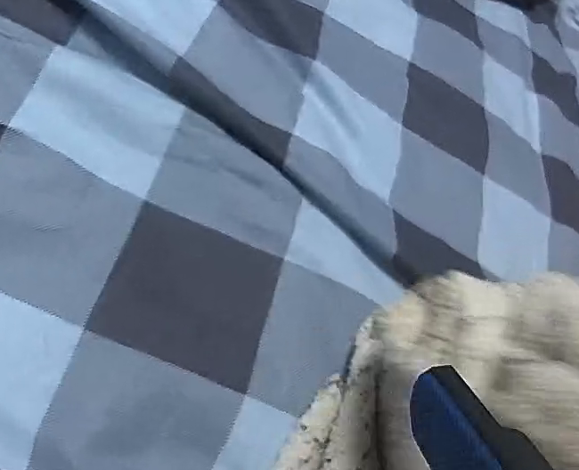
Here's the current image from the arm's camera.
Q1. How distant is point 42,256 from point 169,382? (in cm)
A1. About 8.1 centimeters.

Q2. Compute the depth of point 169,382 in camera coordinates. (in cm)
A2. About 23.5 centimeters.

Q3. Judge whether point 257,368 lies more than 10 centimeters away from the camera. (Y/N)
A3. Y.

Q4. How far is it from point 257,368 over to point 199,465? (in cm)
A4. About 5.6 centimeters.

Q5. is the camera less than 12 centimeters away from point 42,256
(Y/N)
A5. N.

